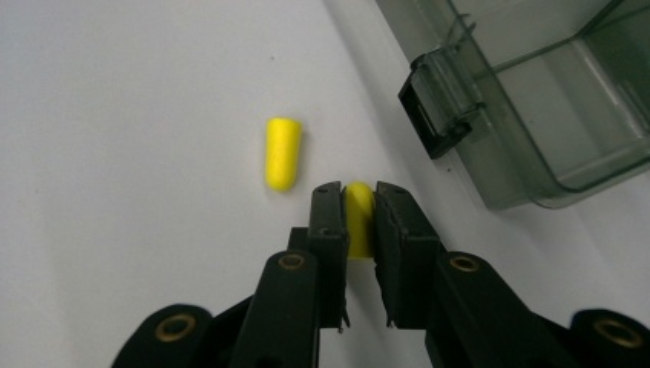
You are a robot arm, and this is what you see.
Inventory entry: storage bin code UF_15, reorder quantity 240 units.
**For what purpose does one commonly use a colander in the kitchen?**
A colander is commonly used to drain water from foods such as pasta or washed vegetables.

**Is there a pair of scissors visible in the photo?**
No, there is not.

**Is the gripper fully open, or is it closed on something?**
Closed on an object.

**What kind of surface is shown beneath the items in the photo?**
A plain, pale surface.

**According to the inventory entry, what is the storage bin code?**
The storage bin code is UF_15.

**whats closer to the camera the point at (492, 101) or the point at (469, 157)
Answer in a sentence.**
Between the point at (492, 101) and the point at (469, 157), the one more in the foreground is the point at (492, 101).

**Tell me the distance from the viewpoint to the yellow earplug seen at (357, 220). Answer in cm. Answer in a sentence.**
The distance between the lens and the yellow earplug seen at (357, 220) is 8.8 cm.

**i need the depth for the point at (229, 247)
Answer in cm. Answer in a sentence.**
The distance from the camera to the point at (229, 247) is 11.7 cm.

